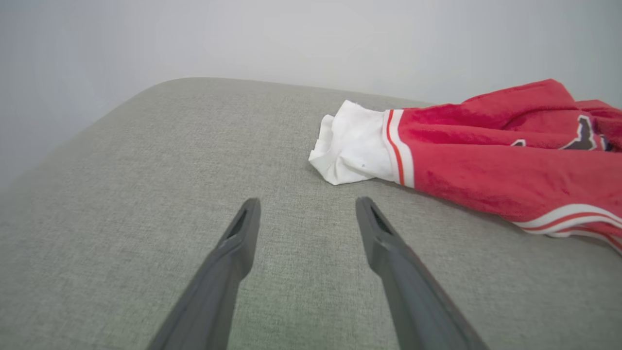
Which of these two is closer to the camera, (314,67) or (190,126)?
(190,126)

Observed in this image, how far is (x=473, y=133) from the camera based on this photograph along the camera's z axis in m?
0.229

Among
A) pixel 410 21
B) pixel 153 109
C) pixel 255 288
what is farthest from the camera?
pixel 410 21

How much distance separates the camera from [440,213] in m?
0.205

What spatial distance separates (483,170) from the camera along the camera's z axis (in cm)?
18.9

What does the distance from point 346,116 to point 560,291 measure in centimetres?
22.5

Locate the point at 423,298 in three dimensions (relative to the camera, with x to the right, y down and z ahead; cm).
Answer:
(3.0, 3.5, 6.2)

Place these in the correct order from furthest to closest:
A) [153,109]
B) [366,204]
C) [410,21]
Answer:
[410,21] → [153,109] → [366,204]

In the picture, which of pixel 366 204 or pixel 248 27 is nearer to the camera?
pixel 366 204

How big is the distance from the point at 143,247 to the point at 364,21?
0.529 m

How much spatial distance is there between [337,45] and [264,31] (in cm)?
16.2

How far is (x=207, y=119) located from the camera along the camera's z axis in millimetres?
306

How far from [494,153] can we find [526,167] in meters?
0.025

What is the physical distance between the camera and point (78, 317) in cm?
14.1

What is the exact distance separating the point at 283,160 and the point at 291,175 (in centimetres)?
2.4

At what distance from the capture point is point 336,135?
240mm

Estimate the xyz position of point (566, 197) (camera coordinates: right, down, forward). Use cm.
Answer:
(20.0, 2.4, 17.6)

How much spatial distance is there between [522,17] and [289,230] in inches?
24.09

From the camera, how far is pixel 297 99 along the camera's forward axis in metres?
0.362

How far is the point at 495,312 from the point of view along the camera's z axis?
153mm

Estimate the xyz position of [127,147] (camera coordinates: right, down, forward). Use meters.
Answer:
(-0.201, -0.021, 0.262)

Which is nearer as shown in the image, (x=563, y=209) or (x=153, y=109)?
(x=563, y=209)

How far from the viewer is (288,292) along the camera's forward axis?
15.6 cm
